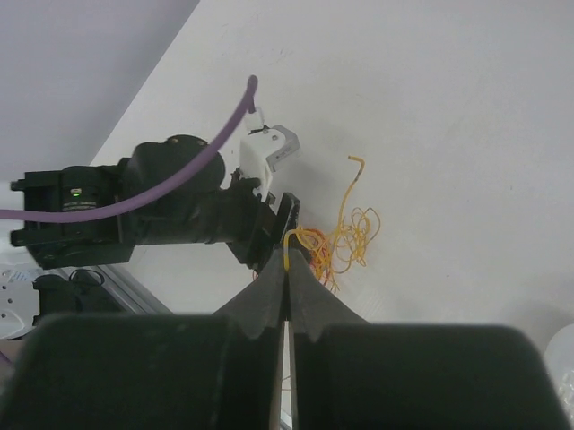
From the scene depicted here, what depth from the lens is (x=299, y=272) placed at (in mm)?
114

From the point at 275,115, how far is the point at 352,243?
0.257 metres

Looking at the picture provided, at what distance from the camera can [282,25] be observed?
640 mm

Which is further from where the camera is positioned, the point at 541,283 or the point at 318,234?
the point at 318,234

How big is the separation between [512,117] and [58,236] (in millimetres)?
534

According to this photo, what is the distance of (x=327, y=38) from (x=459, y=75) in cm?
22.8

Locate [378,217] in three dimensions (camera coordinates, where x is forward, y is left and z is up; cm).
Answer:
(48.3, -12.5, 0.3)

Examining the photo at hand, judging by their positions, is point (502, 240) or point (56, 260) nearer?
point (56, 260)

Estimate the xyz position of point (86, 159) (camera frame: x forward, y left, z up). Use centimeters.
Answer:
(76.5, 44.4, 13.2)

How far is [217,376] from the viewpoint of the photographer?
0.102ft

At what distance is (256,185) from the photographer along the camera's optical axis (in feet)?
1.188

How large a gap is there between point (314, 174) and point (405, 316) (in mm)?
240

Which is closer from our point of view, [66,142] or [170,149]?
[170,149]

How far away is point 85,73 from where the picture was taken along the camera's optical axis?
2.234ft

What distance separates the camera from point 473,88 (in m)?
0.489

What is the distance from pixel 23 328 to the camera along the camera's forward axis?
43.7 centimetres

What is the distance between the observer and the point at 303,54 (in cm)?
60.6

